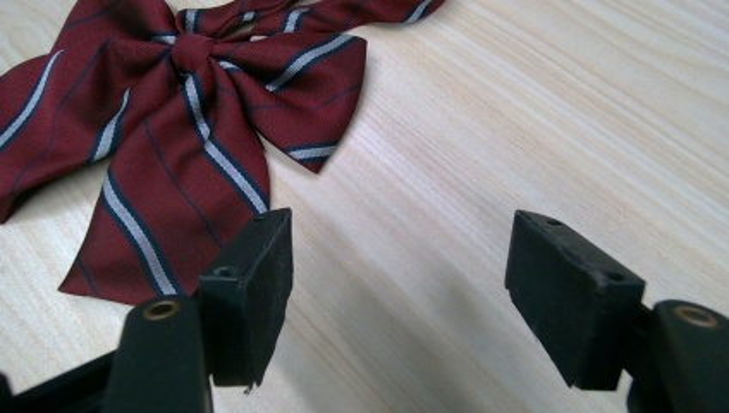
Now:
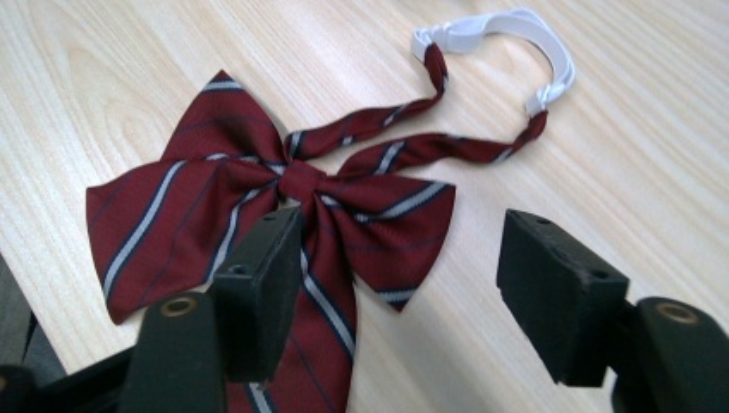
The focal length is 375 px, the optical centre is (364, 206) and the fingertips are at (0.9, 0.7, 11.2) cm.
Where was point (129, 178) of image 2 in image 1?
[11, 74]
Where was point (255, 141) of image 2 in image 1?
[143, 16]
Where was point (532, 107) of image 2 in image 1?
out of view
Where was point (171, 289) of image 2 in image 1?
[51, 167]
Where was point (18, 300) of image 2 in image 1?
out of view
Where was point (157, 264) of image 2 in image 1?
[37, 147]
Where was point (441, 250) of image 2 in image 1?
[357, 107]
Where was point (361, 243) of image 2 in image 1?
[265, 102]
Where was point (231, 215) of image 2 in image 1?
[123, 95]
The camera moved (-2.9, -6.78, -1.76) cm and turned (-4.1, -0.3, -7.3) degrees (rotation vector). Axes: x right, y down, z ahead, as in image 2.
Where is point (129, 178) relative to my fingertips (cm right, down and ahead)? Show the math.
In image 1: (11, 74)
Lens distortion: small
Corrected for the turn = (11, 74) rotated by (4.1, 0.3, 7.3) degrees = (25, -2)
Parallax in y = -2 − 178 = -180 px
Pixels from centre = -2 − 206 = -208 px
Depth = (focal length × move down − pixels from centre × move ahead) / parallax = (375 × (-6.78) − (-208) × (-1.76)) / (-180) = (-2542.5 − 366.08) / (-180) = -2908.58 / (-180) = 16.2 cm
Right of the camera = (x − centre x) × depth / focal length = (129 − 364) × 16.2 / 375 = -10.2 cm
Down from the camera = (y − centre y) × depth / focal length = (178 − 206) × 16.2 / 375 = -1.2 cm
From the fingertips = (right, down, depth) − fingertips = (-10.2, -1.2, 16.2) − (0.9, 0.7, 11.2) = (-11.1, -1.9, 5.0) cm
Would closing now pinch that exact spot? no
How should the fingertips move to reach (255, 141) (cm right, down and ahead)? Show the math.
In image 1: (143, 16)
Lens distortion: small
Corrected for the turn = (143, 16) rotated by (4.1, 0.3, 7.3) degrees = (165, -46)
Parallax in y = -46 − 141 = -187 px
Pixels from centre = -46 − 206 = -252 px
Depth = (focal length × move down − pixels from centre × move ahead) / parallax = (375 × (-6.78) − (-252) × (-1.76)) / (-187) = (-2542.5 − 443.52) / (-187) = -2986.02 / (-187) = 16.0 cm
Right of the camera = (x − centre x) × depth / focal length = (255 − 364) × 16.0 / 375 = -4.7 cm
Down from the camera = (y − centre y) × depth / focal length = (141 − 206) × 16.0 / 375 = -2.8 cm
From the fingertips = (right, down, depth) − fingertips = (-4.7, -2.8, 16.0) − (0.9, 0.7, 11.2) = (-5.6, -3.5, 4.8) cm
Would closing now pinch that exact spot? no
